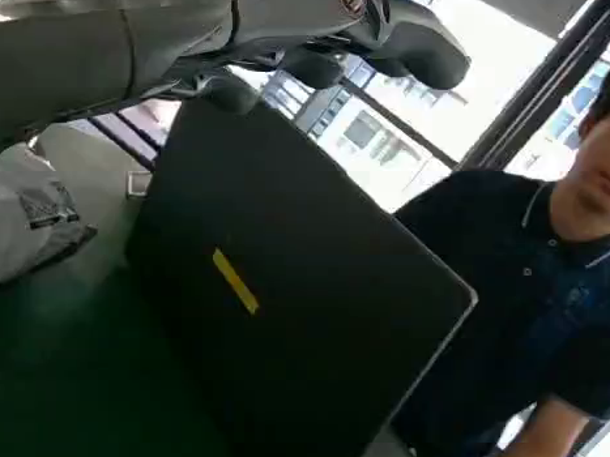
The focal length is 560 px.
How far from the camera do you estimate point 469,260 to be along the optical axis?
97.0 cm

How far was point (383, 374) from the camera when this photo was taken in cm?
37.9

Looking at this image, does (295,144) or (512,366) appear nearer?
(295,144)

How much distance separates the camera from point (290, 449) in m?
0.437

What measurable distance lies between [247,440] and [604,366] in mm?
685

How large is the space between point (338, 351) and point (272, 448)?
0.358ft

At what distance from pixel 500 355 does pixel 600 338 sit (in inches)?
6.31

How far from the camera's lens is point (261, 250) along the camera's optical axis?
1.529 feet

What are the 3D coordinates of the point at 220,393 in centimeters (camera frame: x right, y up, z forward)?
(-7.4, -14.4, 49.6)

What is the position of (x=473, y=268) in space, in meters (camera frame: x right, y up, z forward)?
(0.294, -0.069, 0.966)

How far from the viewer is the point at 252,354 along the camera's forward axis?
0.469 m

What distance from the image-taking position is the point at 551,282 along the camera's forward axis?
0.904 m

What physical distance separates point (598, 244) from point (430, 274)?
0.665m

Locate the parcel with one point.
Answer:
(13, 221)

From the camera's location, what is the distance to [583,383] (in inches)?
35.84

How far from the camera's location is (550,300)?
0.906m

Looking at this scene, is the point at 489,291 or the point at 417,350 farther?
the point at 489,291

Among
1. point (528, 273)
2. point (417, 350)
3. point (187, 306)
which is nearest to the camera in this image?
point (417, 350)
